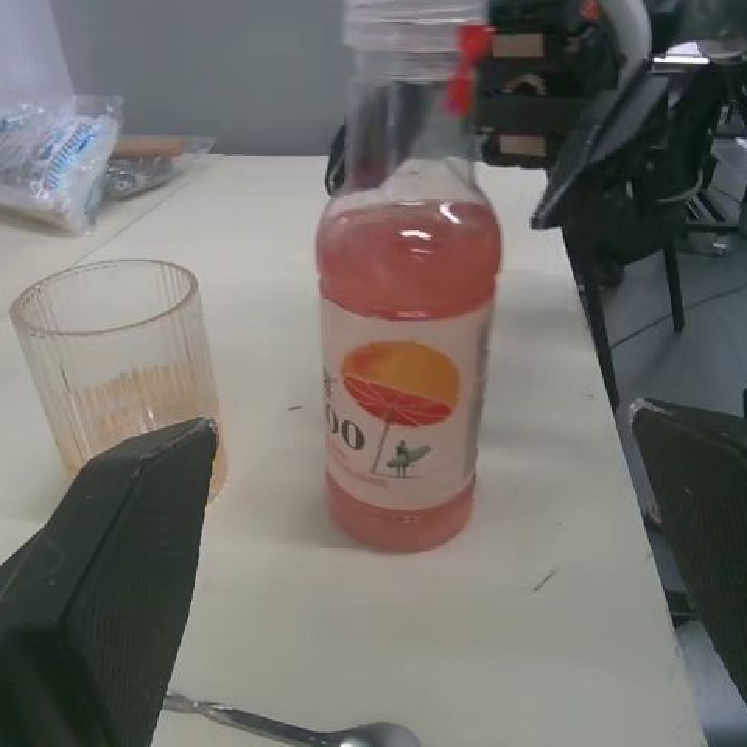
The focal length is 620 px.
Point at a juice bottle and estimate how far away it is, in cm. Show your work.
Location: (408, 237)
Edges: (321, 276), (495, 276)
Span in the image = 495 - 321 = 174 px
Physical span: about 5.6 cm
Distance from the camera = focal length * physical span / span in the image = 620 * 5.6 / 174 = 20.0 cm
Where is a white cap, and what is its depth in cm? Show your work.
Location: (425, 27)
Edges: (346, 26), (462, 26)
Span in the image = 462 - 346 = 116 px
Physical span: about 3.2 cm
Distance from the camera = focal length * physical span / span in the image = 620 * 3.2 / 116 = 17.1 cm
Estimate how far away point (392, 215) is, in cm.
18.6
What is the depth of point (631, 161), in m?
0.190
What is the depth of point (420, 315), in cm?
19.3
